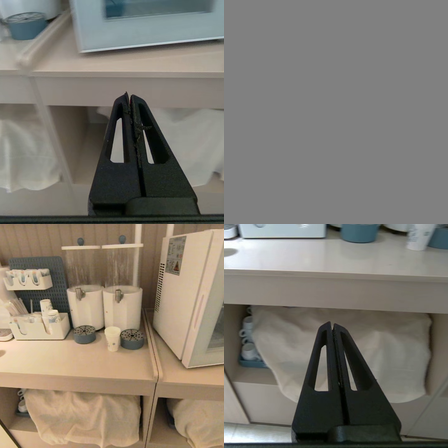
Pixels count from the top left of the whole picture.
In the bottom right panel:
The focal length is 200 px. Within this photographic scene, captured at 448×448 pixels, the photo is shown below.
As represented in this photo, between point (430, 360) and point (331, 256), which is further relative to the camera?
point (430, 360)

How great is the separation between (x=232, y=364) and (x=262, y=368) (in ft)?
0.406

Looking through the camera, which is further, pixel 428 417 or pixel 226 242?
pixel 428 417

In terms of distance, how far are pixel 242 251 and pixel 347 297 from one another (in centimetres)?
33.8

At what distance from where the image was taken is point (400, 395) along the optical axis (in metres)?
0.817

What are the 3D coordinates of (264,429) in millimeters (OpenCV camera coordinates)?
(-381, 499, 1035)

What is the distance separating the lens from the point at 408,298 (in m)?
0.529

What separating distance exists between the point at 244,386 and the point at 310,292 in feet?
1.781

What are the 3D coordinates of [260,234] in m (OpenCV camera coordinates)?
(-0.246, -0.334, 0.640)

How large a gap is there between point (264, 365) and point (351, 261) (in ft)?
1.861

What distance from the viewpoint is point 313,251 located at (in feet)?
1.895

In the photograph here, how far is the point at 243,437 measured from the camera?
3.292ft

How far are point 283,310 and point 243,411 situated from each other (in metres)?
0.535

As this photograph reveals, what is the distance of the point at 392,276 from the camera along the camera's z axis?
1.590ft

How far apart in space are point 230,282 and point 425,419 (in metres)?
0.953

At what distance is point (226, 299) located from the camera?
0.532 metres

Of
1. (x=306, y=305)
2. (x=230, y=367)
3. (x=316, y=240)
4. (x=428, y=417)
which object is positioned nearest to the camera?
(x=306, y=305)

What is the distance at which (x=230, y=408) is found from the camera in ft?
2.987

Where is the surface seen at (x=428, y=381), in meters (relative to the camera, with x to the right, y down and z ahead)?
(0.363, 0.180, 0.836)

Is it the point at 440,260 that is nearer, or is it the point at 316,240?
the point at 440,260

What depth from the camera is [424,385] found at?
33.01 inches

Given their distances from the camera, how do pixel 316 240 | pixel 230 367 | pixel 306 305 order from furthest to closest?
pixel 230 367 → pixel 316 240 → pixel 306 305

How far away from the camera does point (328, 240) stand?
65.6 cm
